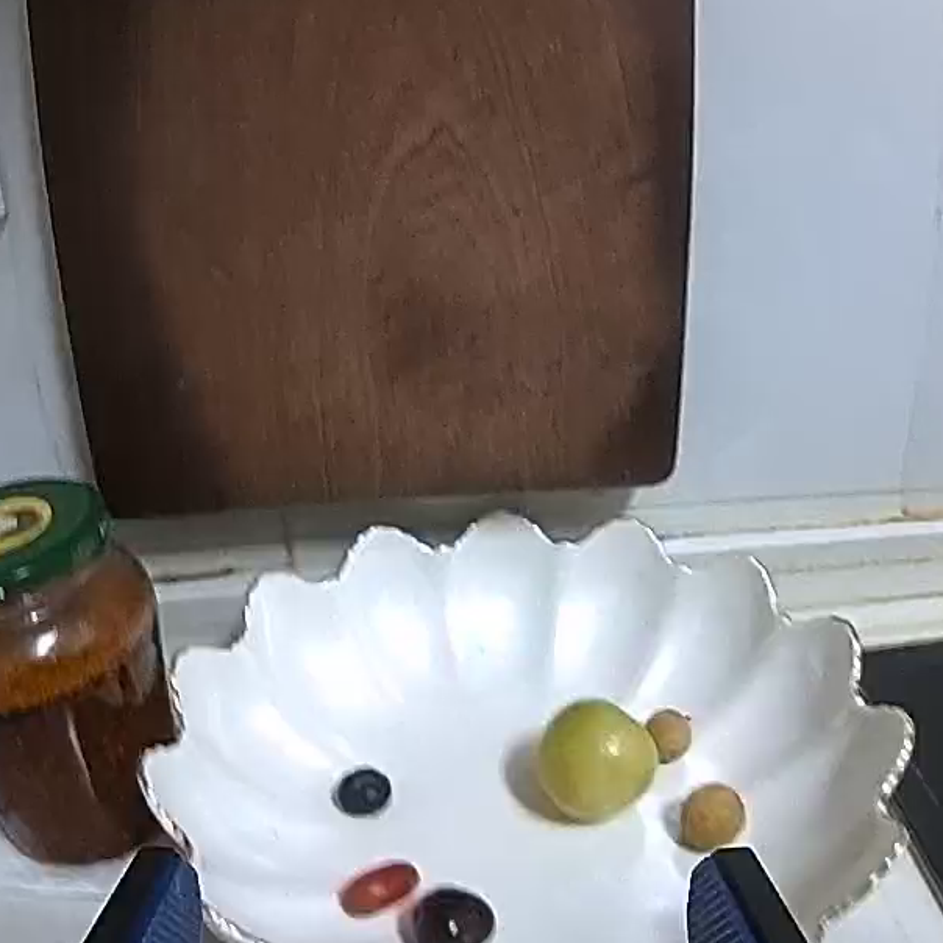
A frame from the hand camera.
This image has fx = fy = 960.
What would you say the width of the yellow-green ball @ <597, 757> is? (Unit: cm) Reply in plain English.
Close to 4.5 cm.
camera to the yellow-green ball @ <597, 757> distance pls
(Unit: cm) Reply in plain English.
The depth is 36.0 cm.
